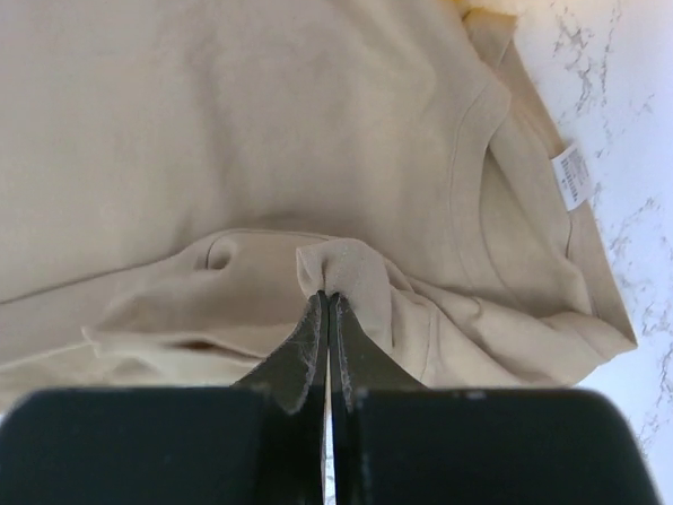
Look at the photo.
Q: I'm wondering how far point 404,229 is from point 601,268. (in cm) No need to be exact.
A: 12 cm.
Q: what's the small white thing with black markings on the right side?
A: It looks like a tag or label attached to the edge of the garment.
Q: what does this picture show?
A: A dark two-fingered gripper at a raised fold of a tan garment lying on a white marbled surface.
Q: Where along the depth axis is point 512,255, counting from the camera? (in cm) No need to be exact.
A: 26 cm.
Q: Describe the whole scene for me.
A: A tan garment, looking like a shirt, is spread over a white surface with grey marble-like veining. The dark gripper comes in from the bottom edge, with its pointed fingertips close together at a bunched-up fold of the fabric. A bit of something yellow shows at the top edge.
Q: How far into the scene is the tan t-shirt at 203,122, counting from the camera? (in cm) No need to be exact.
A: 26 cm.
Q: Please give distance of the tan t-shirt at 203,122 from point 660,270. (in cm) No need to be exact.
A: 29 cm.
